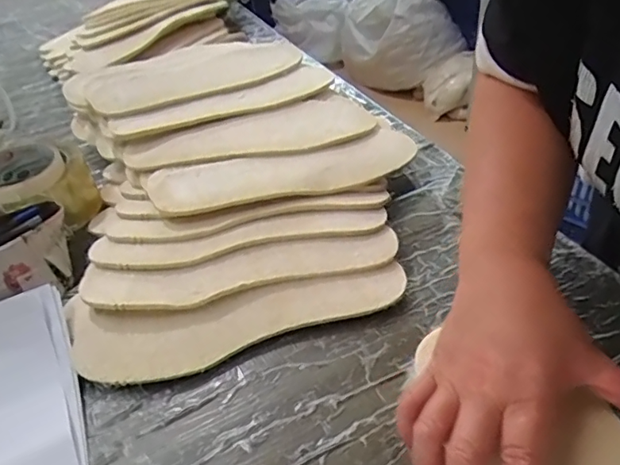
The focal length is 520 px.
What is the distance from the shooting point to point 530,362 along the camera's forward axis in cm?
28.5

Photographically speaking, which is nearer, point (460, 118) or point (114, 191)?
point (114, 191)

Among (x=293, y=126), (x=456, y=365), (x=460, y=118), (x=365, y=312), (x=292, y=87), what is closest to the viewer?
(x=456, y=365)

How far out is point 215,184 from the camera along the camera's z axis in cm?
51.0

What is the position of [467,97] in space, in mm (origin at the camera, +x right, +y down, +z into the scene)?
(613, -528, 2033)

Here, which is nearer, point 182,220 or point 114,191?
point 182,220

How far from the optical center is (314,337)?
1.381ft

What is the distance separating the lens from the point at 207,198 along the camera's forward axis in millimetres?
493

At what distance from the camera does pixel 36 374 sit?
15.84 inches

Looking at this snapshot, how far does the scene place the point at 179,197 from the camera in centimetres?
49.3

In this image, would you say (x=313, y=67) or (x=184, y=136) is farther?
(x=313, y=67)

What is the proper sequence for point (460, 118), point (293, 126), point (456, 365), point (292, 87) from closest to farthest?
point (456, 365) → point (293, 126) → point (292, 87) → point (460, 118)

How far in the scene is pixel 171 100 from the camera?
0.605 meters

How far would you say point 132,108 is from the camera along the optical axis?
1.904ft

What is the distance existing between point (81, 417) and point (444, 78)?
6.580 ft

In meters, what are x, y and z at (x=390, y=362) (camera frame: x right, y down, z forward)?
(0.061, 0.098, 0.395)

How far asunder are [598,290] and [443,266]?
0.124 metres

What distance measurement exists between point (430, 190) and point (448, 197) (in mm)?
22

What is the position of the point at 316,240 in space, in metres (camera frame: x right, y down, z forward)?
(0.006, 0.007, 0.470)

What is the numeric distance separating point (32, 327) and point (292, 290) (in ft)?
0.694

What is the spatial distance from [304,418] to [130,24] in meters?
0.682

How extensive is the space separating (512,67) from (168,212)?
31.4cm

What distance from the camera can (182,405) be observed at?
15.32 inches
